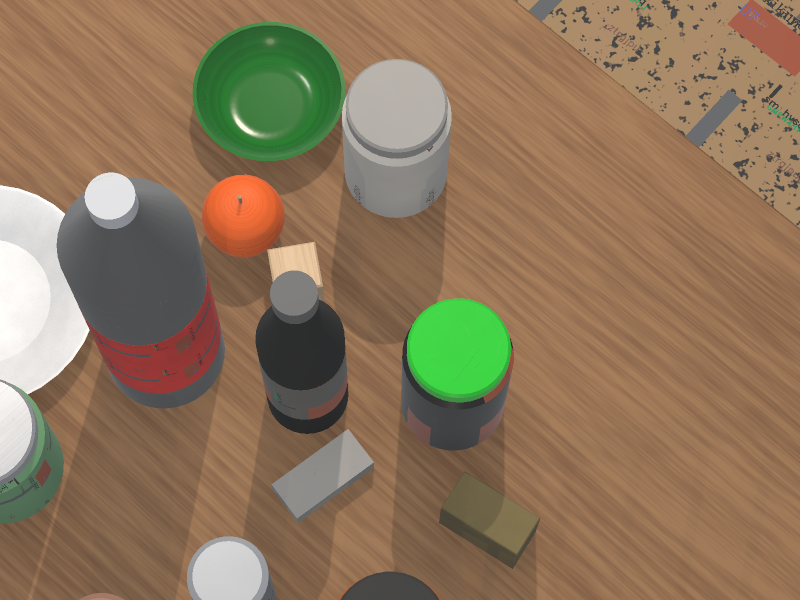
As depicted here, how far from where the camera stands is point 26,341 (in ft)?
4.768

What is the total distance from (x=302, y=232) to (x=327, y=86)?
118mm

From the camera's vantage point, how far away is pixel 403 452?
143.2 centimetres

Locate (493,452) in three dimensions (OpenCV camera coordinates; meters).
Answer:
(0.068, 0.111, 1.433)

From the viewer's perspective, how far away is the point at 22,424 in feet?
4.344

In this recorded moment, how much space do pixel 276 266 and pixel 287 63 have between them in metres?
0.181

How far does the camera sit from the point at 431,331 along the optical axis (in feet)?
4.325

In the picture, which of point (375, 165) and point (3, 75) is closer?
point (375, 165)

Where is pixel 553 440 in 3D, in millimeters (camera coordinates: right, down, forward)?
(112, 103, 1436)

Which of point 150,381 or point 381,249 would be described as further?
point 381,249

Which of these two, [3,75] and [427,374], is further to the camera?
[3,75]

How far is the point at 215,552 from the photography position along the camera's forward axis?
50.09 inches

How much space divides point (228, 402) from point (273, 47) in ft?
0.934

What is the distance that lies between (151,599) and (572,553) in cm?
30.3

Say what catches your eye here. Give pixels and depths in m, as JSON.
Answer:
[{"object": "bottle", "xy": [302, 356], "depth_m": 1.285}, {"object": "box", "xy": [488, 519], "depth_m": 1.366}]

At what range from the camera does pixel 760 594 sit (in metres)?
1.401

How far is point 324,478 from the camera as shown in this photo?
1.409 metres

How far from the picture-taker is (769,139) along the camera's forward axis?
2223mm
